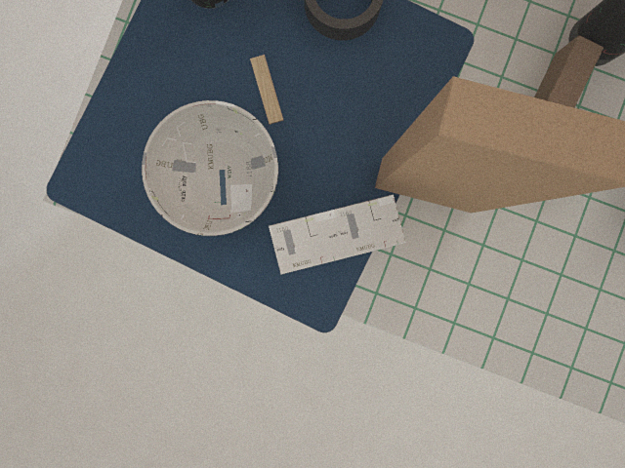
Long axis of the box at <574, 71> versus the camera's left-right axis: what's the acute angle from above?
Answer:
roughly 64 deg
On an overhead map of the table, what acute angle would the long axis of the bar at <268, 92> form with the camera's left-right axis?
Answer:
roughly 74 deg
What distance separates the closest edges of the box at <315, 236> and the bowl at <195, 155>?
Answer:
roughly 21 mm
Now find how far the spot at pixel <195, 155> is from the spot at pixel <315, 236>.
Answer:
roughly 202 mm
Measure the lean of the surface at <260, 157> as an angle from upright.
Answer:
roughly 46 deg
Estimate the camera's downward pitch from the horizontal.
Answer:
roughly 89 deg
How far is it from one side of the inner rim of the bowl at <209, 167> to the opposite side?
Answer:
roughly 144 mm
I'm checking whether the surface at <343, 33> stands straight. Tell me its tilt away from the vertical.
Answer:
roughly 1 deg
